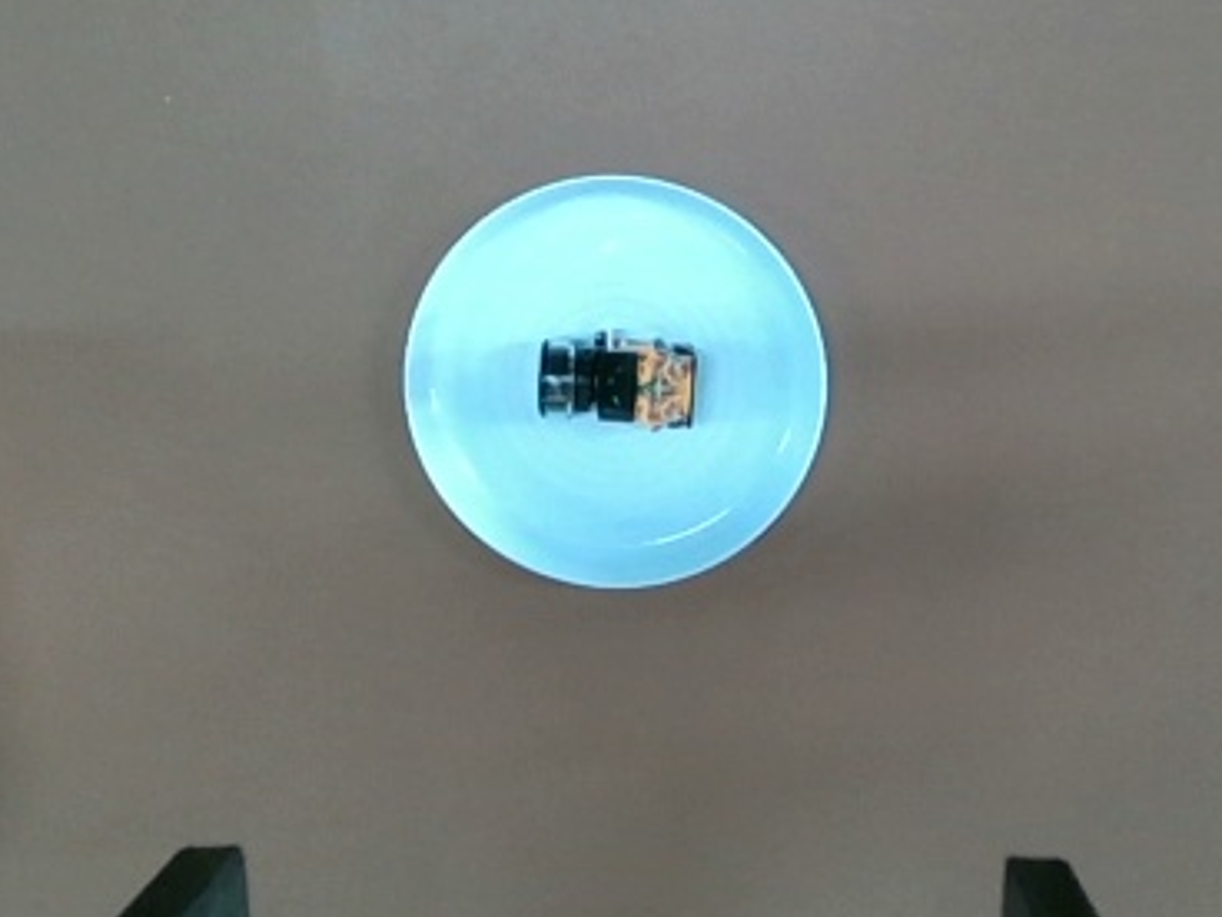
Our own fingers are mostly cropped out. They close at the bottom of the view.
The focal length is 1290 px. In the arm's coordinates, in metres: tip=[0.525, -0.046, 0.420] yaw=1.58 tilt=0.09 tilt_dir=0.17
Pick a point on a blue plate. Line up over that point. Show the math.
Blue plate: at (586, 500)
Where the gripper would land: (672, 368)
Gap right in the picture ~ -0.043 m
Gap up in the picture ~ -0.065 m
Picture right, in the arm's axes = (cos(yaw), sin(yaw)) = (cos(1.58), sin(1.58)) = (-0.009, 1.000)
Picture up, in the arm's axes = (-sin(yaw), cos(yaw)) = (-1.000, -0.009)
Move = gap right * picture right + gap up * picture up = -0.043 * (-0.009, 1.000) + (-0.065) * (-1.000, -0.009) = (0.065, -0.042) m
Target = tip + move = (0.525, -0.046) + (0.065, -0.042) = (0.590, -0.088) m
Distance to move = sqrt(0.065**2 + (-0.042)**2) = 0.077 m
Lined up before the move (within 0.02 m)? 0.077 >= 0.02, so no
